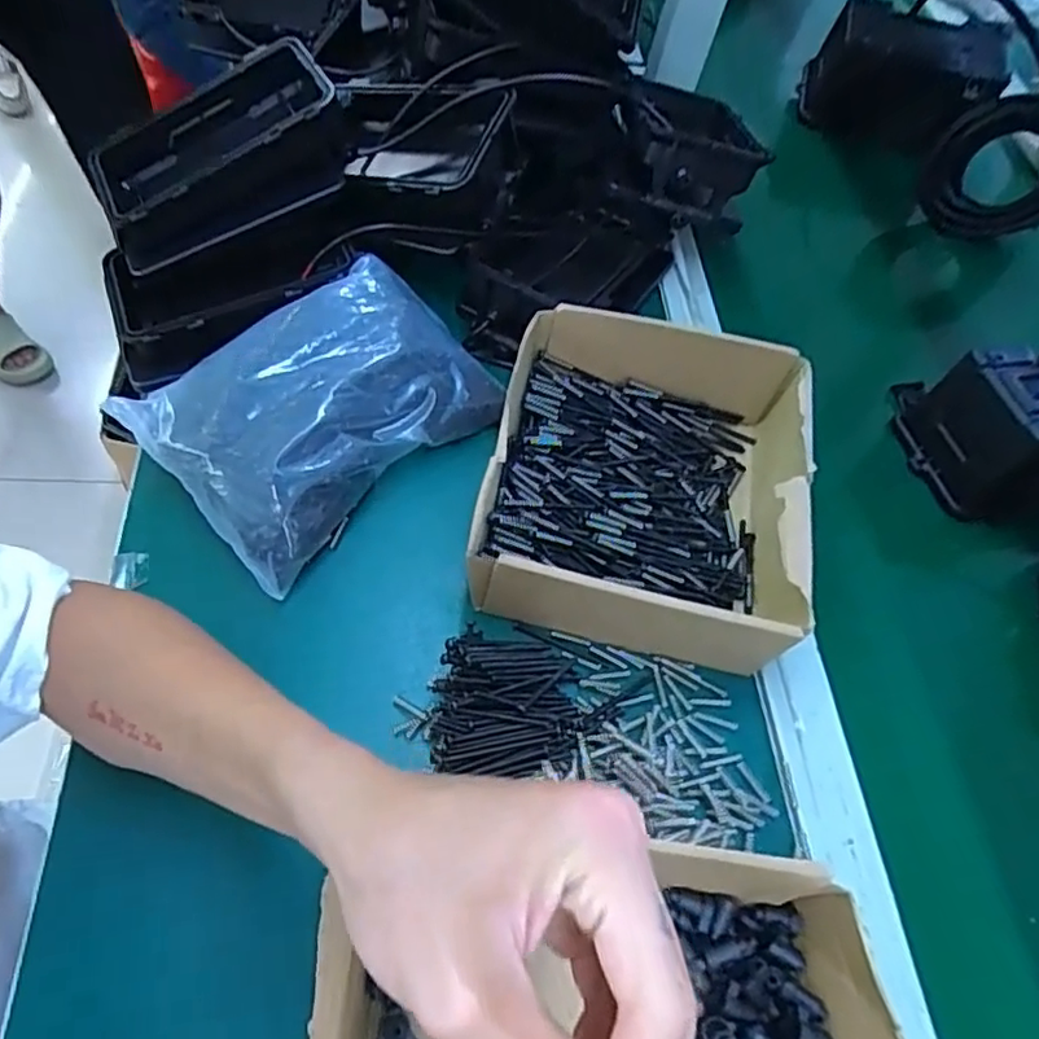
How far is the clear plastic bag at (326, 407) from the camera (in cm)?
49.1
